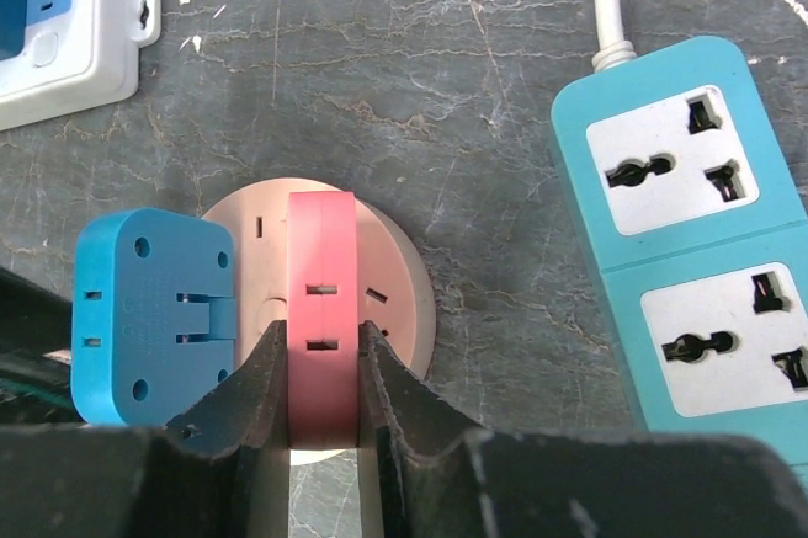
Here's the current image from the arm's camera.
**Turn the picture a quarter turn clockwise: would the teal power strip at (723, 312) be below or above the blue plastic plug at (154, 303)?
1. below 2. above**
1.

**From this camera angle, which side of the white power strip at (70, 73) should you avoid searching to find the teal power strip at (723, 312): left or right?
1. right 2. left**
2.

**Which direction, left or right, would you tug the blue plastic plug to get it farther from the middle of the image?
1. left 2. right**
1.

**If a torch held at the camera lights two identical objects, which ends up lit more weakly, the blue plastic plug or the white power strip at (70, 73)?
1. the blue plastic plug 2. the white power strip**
2.

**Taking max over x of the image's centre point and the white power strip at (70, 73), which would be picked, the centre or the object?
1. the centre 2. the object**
1.

